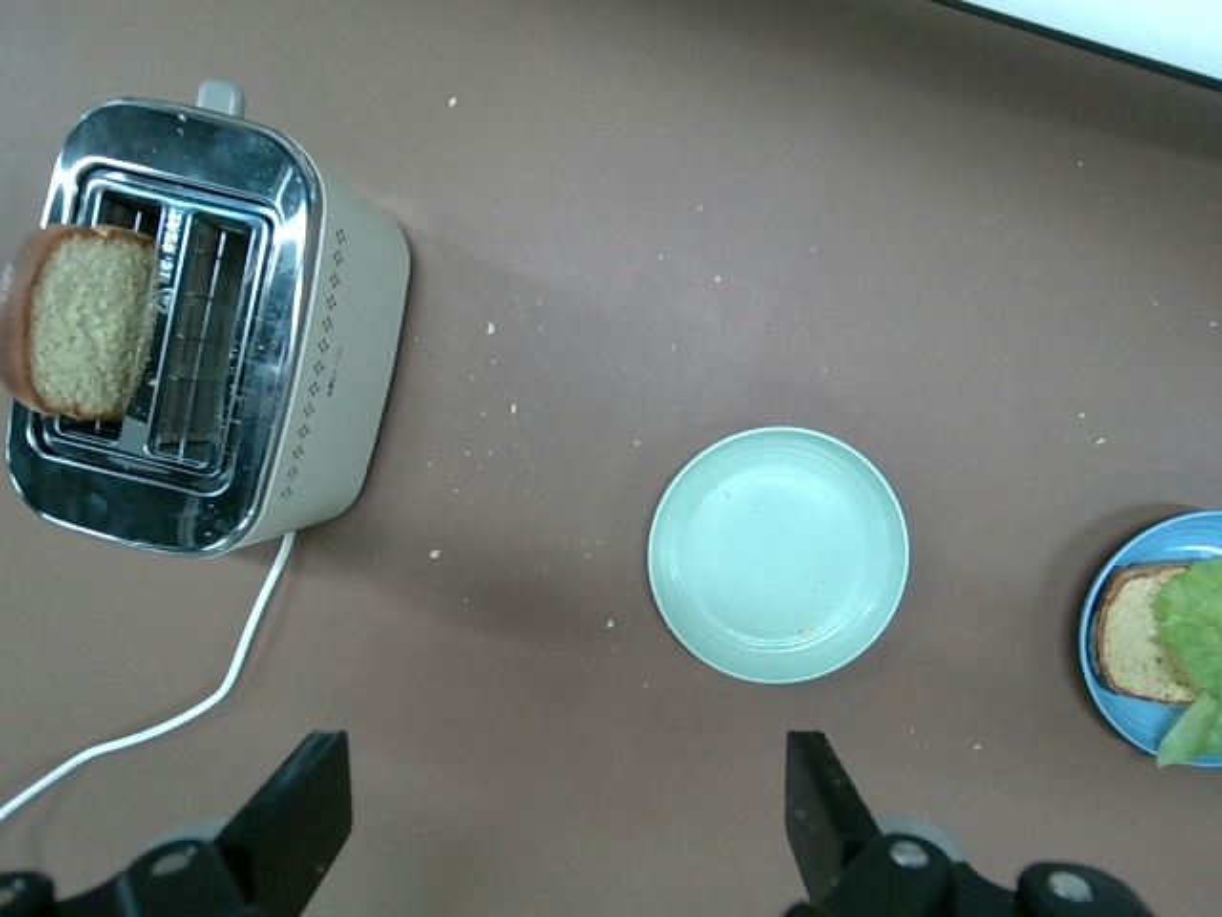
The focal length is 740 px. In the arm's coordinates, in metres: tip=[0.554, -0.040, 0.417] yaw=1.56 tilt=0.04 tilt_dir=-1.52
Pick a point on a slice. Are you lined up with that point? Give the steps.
Slice: pixel (79, 314)
Going straight down, the gripper lands at: (628, 496)
Gap right in the picture: about -0.280 m
Gap up in the picture: about 0.128 m
Picture right, in the arm's axes = (cos(yaw), sin(yaw)) = (cos(1.56), sin(1.56)) = (0.011, 1.000)
Picture up, in the arm's axes = (-sin(yaw), cos(yaw)) = (-1.000, 0.011)
Move = gap right * picture right + gap up * picture up = -0.280 * (0.011, 1.000) + 0.128 * (-1.000, 0.011) = (-0.131, -0.279) m
New position = tip + move = (0.554, -0.040) + (-0.131, -0.279) = (0.423, -0.319) m
Distance to move = sqrt((-0.131)^2 + (-0.279)^2) = 0.308 m
Lined up (within 0.02 m)? 0.308 >= 0.02, so no
